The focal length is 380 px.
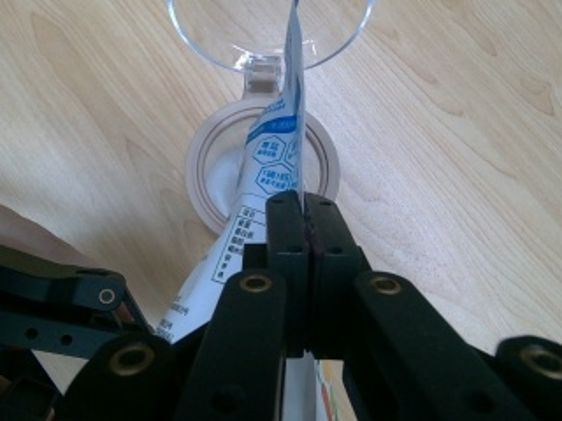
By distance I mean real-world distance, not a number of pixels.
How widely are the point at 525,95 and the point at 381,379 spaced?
0.331 m

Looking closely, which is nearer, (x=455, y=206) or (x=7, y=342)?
(x=7, y=342)

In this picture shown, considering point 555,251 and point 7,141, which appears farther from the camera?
point 555,251

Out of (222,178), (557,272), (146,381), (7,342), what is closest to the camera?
(146,381)

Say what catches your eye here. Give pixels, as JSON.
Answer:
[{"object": "clear jar", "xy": [202, 162]}]

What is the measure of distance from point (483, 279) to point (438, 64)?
173 millimetres

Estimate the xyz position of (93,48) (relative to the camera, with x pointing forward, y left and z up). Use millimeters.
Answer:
(285, 143, 125)

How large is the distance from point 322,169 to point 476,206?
165mm

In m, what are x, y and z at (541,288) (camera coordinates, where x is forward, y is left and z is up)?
(0.296, -0.198, -0.059)

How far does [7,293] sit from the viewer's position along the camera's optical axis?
0.357 ft

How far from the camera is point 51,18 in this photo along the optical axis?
0.285 m

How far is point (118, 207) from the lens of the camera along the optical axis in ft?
0.891

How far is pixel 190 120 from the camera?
285 millimetres

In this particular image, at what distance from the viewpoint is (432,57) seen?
311mm

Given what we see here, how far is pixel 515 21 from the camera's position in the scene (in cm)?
32.2

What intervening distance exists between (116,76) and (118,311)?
0.220m

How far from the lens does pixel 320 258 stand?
0.271 ft

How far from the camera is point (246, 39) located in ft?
0.977
